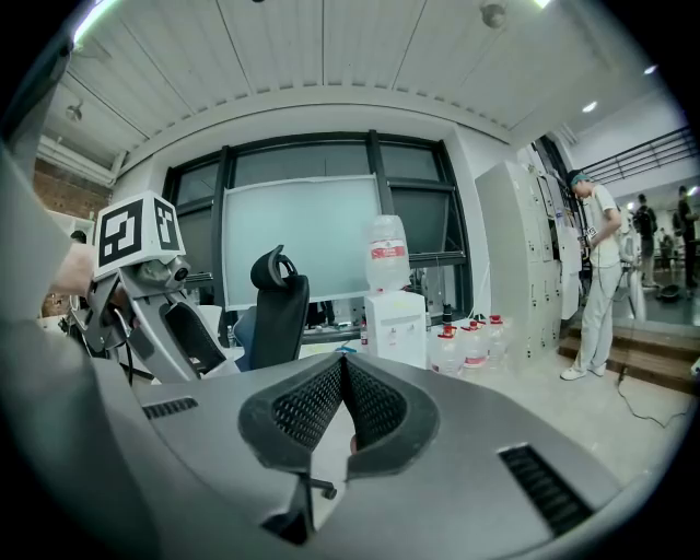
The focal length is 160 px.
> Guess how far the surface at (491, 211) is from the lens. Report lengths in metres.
1.204 m
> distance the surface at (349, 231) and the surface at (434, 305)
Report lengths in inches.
59.2 in
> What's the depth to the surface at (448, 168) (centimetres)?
158.8 cm
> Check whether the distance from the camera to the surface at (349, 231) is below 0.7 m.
No
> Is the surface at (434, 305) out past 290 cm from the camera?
No
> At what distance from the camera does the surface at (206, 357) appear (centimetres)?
14.9 cm
